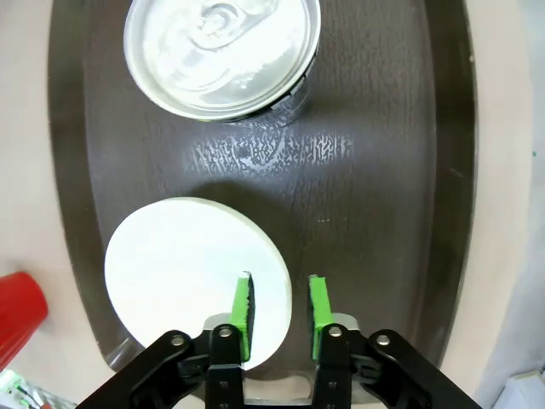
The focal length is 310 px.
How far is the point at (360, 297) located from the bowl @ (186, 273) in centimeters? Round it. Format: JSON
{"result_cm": 12}
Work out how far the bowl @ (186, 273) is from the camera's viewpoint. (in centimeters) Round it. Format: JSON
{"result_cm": 16}
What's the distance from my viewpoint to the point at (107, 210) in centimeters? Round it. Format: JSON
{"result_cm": 22}
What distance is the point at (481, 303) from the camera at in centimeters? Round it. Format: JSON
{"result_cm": 20}
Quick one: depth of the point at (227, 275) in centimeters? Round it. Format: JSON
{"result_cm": 15}
